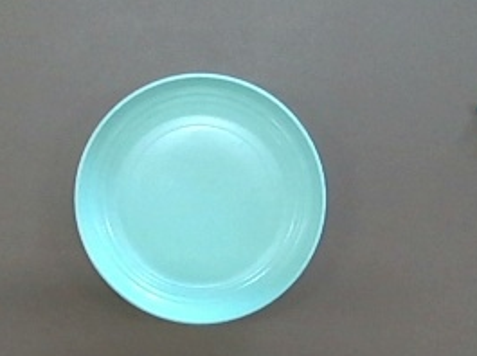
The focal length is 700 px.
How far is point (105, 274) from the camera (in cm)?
56.0
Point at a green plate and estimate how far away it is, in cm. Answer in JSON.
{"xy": [198, 193], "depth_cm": 56.8}
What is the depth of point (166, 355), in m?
0.600
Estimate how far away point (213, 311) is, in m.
0.573
